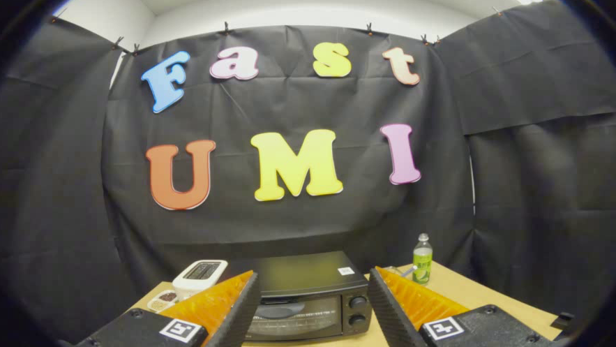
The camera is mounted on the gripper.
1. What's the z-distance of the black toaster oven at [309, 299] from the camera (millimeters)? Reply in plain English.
In this image, the depth of the black toaster oven at [309, 299] is roughly 350 millimeters.
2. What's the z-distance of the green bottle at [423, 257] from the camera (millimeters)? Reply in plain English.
In this image, the depth of the green bottle at [423, 257] is roughly 556 millimeters.
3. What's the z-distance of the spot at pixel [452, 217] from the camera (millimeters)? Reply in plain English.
In this image, the depth of the spot at pixel [452, 217] is roughly 921 millimeters.
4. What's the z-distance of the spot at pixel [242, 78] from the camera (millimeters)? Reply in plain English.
In this image, the depth of the spot at pixel [242, 78] is roughly 964 millimeters.
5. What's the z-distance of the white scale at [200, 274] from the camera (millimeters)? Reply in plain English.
In this image, the depth of the white scale at [200, 274] is roughly 512 millimeters.
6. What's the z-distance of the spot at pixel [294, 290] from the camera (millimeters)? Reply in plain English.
In this image, the depth of the spot at pixel [294, 290] is roughly 368 millimeters.
